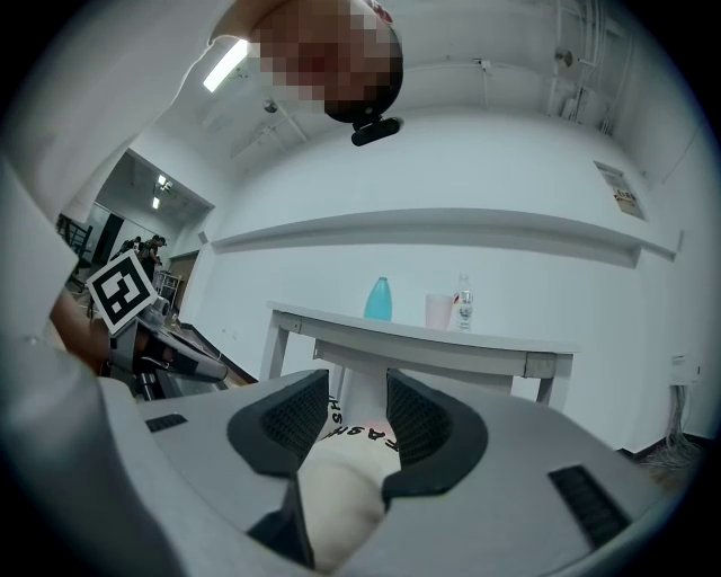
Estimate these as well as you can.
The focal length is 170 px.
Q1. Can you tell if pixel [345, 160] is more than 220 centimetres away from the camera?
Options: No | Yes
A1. No

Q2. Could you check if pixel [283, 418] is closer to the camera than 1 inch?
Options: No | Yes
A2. No

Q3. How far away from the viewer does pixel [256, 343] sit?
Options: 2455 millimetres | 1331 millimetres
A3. 1331 millimetres

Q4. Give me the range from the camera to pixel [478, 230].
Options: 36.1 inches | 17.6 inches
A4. 36.1 inches

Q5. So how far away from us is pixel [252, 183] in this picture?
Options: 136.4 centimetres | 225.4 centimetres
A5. 225.4 centimetres

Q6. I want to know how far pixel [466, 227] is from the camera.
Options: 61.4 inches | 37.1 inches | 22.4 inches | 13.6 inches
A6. 37.1 inches

